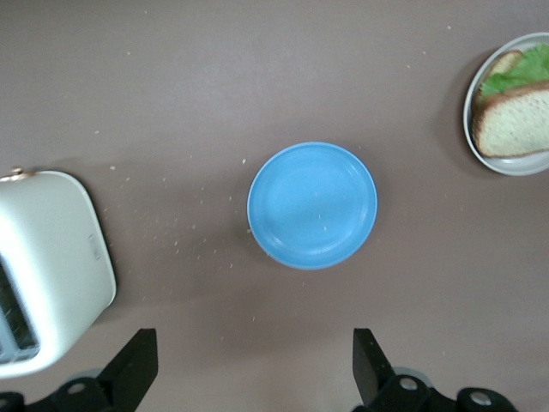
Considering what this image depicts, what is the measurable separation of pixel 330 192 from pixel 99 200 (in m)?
0.36

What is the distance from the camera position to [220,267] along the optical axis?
1.805 ft

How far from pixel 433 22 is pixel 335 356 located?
568 mm

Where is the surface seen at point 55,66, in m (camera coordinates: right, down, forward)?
(-0.307, -0.198, 0.455)

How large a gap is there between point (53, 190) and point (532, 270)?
2.542 feet

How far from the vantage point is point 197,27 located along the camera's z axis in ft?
1.49

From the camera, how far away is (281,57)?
1.541ft

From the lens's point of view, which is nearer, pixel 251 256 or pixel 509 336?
pixel 251 256

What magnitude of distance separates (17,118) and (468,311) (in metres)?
0.80

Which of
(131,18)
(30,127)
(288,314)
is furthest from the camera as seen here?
(288,314)

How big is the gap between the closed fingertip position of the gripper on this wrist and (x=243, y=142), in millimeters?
374

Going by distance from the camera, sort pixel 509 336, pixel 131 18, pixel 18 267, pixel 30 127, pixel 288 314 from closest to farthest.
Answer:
pixel 18 267 < pixel 131 18 < pixel 30 127 < pixel 288 314 < pixel 509 336

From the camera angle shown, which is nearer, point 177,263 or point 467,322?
point 177,263

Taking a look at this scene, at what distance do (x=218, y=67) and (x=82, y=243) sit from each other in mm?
310

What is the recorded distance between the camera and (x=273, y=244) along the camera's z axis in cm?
52.9

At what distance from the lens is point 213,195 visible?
0.52 metres

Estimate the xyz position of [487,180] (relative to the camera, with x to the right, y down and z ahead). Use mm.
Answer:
(342, -47, 537)

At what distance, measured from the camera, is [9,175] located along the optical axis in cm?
44.4

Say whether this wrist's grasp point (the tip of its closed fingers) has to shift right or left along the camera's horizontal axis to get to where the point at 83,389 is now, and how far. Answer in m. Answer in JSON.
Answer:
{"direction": "left", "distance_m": 0.050}

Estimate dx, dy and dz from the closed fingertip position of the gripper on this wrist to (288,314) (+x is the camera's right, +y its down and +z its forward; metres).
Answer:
(0.030, 0.122, 0.418)

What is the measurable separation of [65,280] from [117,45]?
12.56 inches

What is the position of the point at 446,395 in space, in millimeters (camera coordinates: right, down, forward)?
(333, 366, 649)

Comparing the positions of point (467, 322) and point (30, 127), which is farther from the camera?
point (467, 322)

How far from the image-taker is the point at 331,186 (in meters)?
0.52

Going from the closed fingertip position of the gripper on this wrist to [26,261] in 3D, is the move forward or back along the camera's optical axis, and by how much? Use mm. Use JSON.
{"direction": "forward", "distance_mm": 197}

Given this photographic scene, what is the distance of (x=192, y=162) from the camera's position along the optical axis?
50.1cm

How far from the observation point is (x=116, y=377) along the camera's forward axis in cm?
11.3
